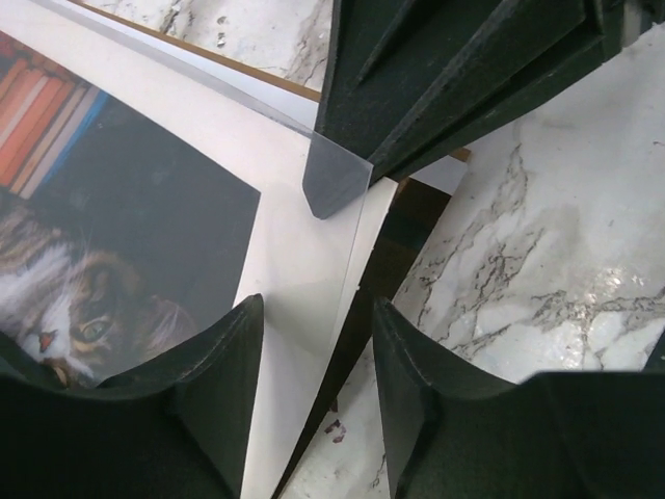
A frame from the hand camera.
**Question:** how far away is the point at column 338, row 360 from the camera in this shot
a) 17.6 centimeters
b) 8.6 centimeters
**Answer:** a

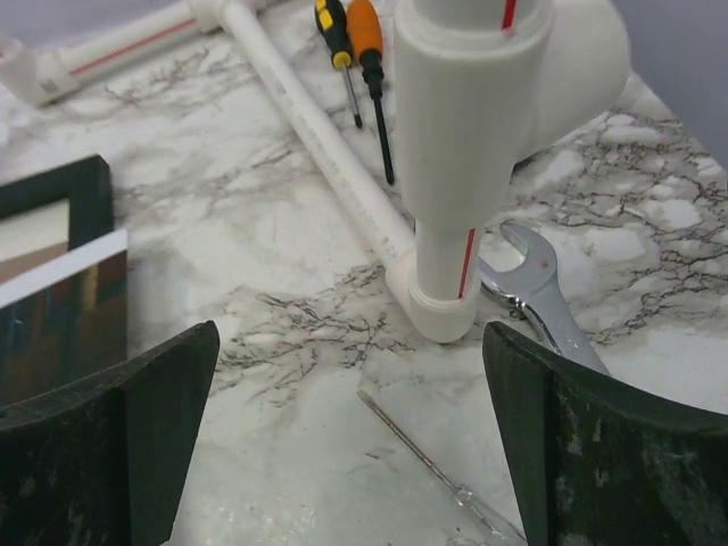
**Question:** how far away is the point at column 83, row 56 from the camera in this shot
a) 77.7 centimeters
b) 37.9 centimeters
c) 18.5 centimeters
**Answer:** b

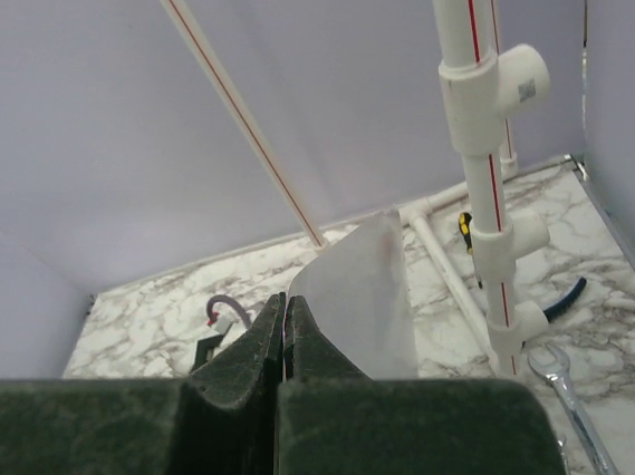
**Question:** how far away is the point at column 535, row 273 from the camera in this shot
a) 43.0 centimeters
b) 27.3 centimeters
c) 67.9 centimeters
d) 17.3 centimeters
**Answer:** c

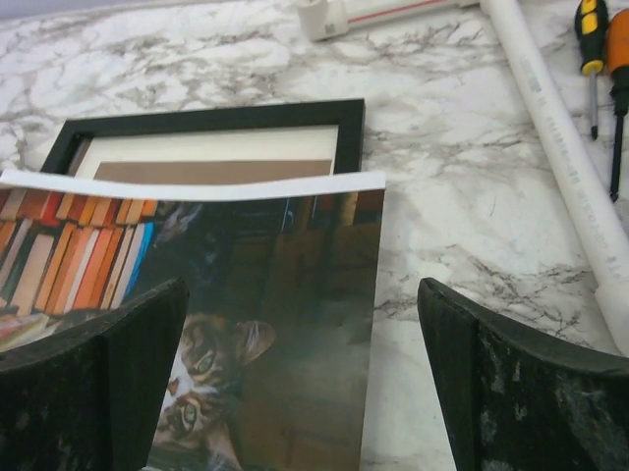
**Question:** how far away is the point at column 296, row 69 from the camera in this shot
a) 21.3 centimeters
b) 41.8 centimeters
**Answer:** b

